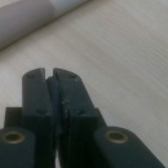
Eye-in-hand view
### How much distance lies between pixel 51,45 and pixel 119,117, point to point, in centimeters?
Roughly 5.2 cm in a straight line.

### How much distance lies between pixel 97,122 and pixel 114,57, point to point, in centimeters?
Roughly 8.9 cm in a straight line.

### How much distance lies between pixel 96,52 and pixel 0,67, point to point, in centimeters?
Roughly 5.3 cm in a straight line.

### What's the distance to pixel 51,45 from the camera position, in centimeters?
I'd estimate 15.4 cm.

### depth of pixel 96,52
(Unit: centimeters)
Around 16.0 cm.

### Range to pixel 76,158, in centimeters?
It's roughly 7.7 cm from the lens.

